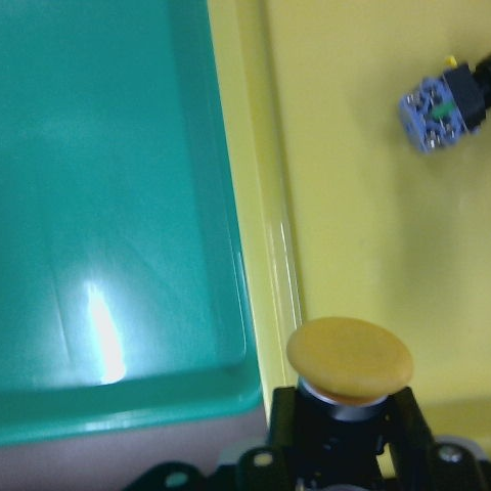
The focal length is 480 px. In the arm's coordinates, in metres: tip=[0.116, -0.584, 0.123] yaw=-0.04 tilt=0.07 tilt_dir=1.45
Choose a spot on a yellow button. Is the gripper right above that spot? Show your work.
Yellow button: pixel (349, 358)
Where the gripper would land: (341, 416)
Gap right in the picture ≈ 0.002 m
Gap up in the picture ≈ 0.023 m
Picture right, in the arm's axes = (cos(yaw), sin(yaw)) = (cos(-0.04), sin(-0.04)) = (0.999, -0.040)
Picture up, in the arm's axes = (-sin(yaw), cos(yaw)) = (0.040, 0.999)
Move = gap right × picture right + gap up × picture up = 0.002 × (0.999, -0.040) + 0.023 × (0.040, 0.999) = (0.003, 0.023) m
Goal = tip + move = (0.116, -0.584) + (0.003, 0.023) = (0.119, -0.561) m
Length of the move = √(0.003² + 0.023²) = 0.023 m
Lined up (within 0.02 m)? 0.023 ≥ 0.02, so no
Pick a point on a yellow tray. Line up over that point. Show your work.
Yellow tray: pixel (485, 248)
Where the gripper would land: (341, 416)
Gap right in the picture ≈ 0.095 m
Gap up in the picture ≈ 0.049 m
Picture right, in the arm's axes = (cos(yaw), sin(yaw)) = (cos(-0.04), sin(-0.04)) = (0.999, -0.040)
Picture up, in the arm's axes = (-sin(yaw), cos(yaw)) = (0.040, 0.999)
Move = gap right × picture right + gap up × picture up = 0.095 × (0.999, -0.040) + 0.049 × (0.040, 0.999) = (0.097, 0.045) m
Goal = tip + move = (0.116, -0.584) + (0.097, 0.045) = (0.213, -0.539) m
Length of the move = √(0.097² + 0.045²) = 0.107 m
Lined up to begin with (within 0.02 m)? 0.107 ≥ 0.02, so no
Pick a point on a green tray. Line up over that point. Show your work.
Green tray: pixel (115, 317)
Where the gripper would land: (341, 416)
Gap right in the picture ≈ -0.125 m
Gap up in the picture ≈ 0.013 m
Picture right, in the arm's axes = (cos(yaw), sin(yaw)) = (cos(-0.04), sin(-0.04)) = (0.999, -0.040)
Picture up, in the arm's axes = (-sin(yaw), cos(yaw)) = (0.040, 0.999)
Move = gap right × picture right + gap up × picture up = -0.125 × (0.999, -0.040) + 0.013 × (0.040, 0.999) = (-0.124, 0.018) m
Goal = tip + move = (0.116, -0.584) + (-0.124, 0.018) = (-0.008, -0.566) m
Length of the move = √((-0.124)² + 0.018²) = 0.125 m
Lined up to begin with (within 0.02 m)? 0.125 ≥ 0.02, so no
